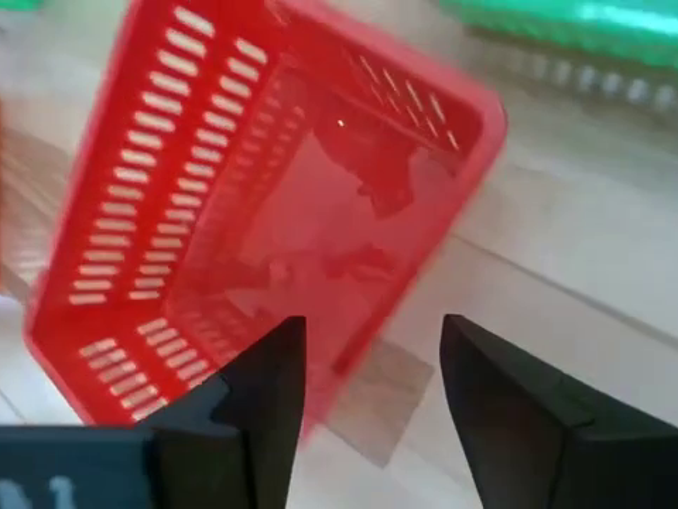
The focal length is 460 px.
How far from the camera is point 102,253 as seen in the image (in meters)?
0.183

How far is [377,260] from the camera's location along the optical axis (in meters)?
0.171

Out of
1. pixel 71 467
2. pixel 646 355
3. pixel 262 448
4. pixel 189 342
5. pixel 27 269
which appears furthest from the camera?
pixel 27 269

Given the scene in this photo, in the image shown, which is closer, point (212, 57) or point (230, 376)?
point (230, 376)

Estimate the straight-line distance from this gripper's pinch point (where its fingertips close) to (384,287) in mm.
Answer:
62

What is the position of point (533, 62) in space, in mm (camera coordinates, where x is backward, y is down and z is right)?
(-141, -59, 59)

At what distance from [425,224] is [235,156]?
90mm

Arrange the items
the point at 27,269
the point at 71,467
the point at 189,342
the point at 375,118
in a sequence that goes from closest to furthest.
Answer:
1. the point at 71,467
2. the point at 375,118
3. the point at 189,342
4. the point at 27,269

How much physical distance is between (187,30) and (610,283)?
16.1 cm

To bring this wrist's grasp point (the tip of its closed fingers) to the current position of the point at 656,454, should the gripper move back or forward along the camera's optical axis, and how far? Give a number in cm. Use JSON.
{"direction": "back", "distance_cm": 6.4}

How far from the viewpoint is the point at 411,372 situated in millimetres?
169

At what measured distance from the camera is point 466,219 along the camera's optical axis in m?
0.155

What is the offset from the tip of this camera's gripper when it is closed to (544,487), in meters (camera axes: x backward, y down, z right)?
(0.045, 0.014, 0.021)

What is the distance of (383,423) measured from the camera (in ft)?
0.579

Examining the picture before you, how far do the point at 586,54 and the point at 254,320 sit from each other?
0.155 metres

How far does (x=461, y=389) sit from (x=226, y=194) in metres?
0.143

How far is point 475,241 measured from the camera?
0.506 feet

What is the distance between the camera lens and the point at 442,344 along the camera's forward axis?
0.352 ft

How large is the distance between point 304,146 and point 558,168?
0.092 m

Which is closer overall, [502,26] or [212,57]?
[502,26]

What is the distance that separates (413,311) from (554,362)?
48mm

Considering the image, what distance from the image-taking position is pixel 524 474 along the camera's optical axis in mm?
70

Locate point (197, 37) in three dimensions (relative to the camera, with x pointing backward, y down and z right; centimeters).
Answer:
(-16.2, -7.7, -5.1)

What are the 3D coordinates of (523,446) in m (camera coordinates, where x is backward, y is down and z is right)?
(-0.070, 0.029, 0.028)

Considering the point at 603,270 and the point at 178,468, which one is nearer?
the point at 178,468

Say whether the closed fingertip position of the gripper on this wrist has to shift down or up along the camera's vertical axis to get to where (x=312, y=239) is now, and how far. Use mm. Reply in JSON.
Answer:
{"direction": "up", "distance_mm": 25}

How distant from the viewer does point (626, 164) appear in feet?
0.434
